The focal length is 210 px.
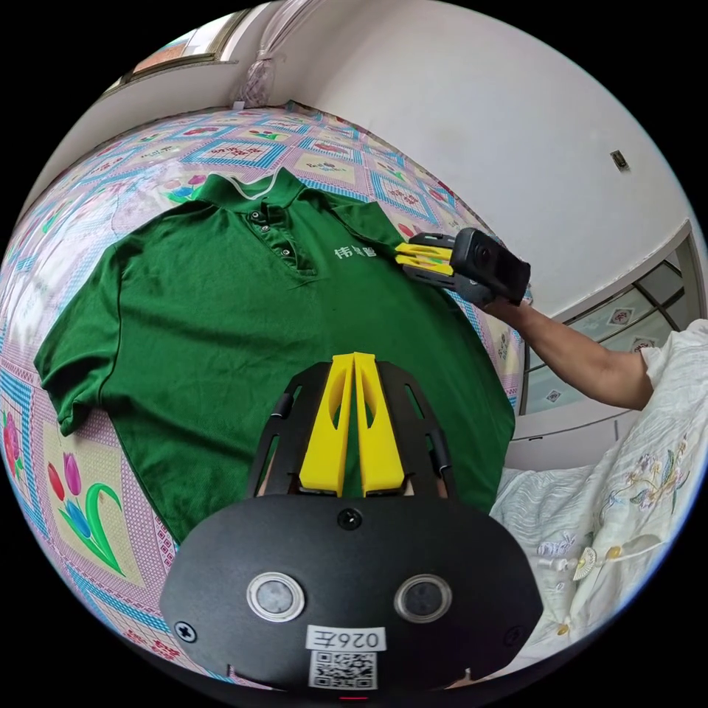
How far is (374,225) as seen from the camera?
0.382 meters

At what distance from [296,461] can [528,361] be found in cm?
348.5

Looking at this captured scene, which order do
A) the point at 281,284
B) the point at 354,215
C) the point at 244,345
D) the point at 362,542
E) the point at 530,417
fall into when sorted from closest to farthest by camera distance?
the point at 362,542
the point at 244,345
the point at 281,284
the point at 354,215
the point at 530,417

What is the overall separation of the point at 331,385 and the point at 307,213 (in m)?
0.351

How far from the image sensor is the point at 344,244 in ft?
1.046

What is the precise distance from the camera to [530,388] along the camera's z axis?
2132mm

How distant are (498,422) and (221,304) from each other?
1.677 ft

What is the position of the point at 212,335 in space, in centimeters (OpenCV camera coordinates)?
(-15.3, -2.6, 18.6)

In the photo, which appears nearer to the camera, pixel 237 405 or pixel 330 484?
pixel 330 484

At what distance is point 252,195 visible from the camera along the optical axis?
0.279 m

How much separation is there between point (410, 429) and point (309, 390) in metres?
0.048

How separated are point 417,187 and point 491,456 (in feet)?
3.257

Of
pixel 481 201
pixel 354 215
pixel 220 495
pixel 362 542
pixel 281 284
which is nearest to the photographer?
pixel 362 542

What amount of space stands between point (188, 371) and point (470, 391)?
1.339 ft

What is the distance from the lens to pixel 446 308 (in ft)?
1.258

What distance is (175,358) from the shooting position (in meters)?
0.161

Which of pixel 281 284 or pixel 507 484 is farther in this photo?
pixel 507 484

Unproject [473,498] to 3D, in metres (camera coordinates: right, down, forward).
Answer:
(0.191, 0.228, 0.265)

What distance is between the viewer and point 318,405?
87 mm

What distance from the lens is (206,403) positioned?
0.163 metres

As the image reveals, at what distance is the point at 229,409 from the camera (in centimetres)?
17.2

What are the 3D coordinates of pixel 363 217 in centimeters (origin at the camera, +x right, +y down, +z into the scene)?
(1.2, -30.1, 37.6)

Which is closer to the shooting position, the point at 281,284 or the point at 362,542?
the point at 362,542
